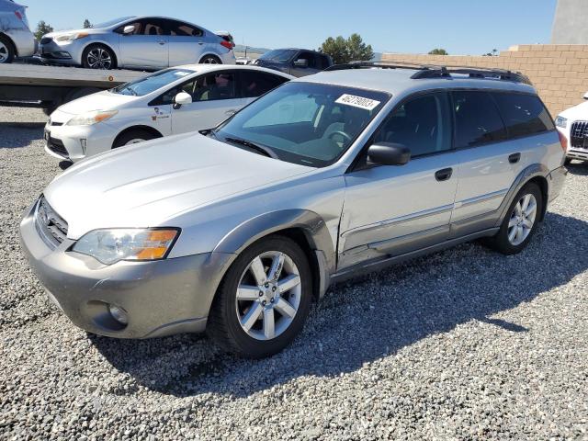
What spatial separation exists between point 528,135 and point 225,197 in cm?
324

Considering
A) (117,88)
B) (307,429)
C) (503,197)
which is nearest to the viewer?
(307,429)

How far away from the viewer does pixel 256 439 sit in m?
2.46

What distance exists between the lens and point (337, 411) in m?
2.66

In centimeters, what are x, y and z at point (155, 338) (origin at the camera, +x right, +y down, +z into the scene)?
(-86, 73, 320)

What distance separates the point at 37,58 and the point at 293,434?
1005 centimetres

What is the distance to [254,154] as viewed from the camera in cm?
353

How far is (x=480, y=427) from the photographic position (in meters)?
2.63

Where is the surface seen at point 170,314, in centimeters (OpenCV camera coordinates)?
(-64, 49, 269)

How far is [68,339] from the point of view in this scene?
10.2ft

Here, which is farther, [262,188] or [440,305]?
[440,305]

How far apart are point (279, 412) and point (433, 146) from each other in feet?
7.51

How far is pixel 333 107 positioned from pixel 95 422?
8.47 ft

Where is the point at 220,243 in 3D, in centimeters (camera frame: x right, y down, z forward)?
(-38, 12, 270)

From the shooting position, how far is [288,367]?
9.85 ft

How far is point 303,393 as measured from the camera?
2.79 m

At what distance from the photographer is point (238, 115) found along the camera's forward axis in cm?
435

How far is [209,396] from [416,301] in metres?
1.82

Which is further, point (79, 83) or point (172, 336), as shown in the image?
point (79, 83)

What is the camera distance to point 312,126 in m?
3.74

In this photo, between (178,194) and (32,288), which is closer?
(178,194)

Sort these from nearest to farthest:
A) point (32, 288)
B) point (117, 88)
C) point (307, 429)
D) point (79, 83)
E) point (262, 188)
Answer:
1. point (307, 429)
2. point (262, 188)
3. point (32, 288)
4. point (117, 88)
5. point (79, 83)

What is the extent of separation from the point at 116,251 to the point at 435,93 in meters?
2.69
